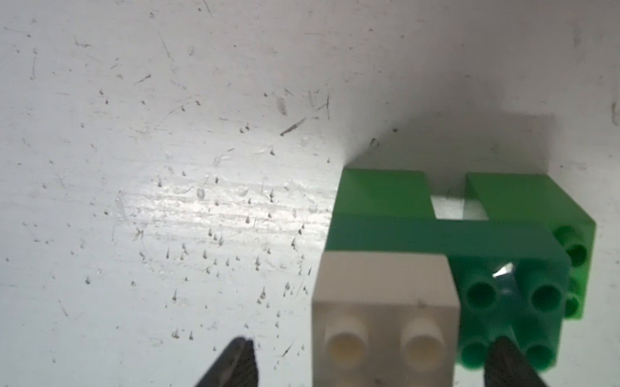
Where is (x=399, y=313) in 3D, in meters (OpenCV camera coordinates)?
(0.020, 0.024, 0.092)

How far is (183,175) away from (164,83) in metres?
0.034

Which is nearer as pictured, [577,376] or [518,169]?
[518,169]

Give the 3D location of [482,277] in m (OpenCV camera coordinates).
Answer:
(0.044, 0.019, 0.103)

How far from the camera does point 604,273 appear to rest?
0.160 metres

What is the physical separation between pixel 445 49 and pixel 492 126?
33 mm

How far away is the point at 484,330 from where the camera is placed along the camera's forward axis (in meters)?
0.108

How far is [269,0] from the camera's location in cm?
14.2

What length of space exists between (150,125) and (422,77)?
0.341 ft

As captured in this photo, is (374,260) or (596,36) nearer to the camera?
(374,260)

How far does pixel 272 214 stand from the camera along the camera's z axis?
173 mm

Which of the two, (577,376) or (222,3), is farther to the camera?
(577,376)

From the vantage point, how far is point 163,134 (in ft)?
0.547

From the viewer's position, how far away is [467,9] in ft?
0.434

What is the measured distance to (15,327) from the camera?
211 mm

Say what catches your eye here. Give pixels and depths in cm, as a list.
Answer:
- white brick [384,352]: 9.4 cm

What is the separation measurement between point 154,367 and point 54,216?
0.074m

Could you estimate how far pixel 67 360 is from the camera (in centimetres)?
21.4
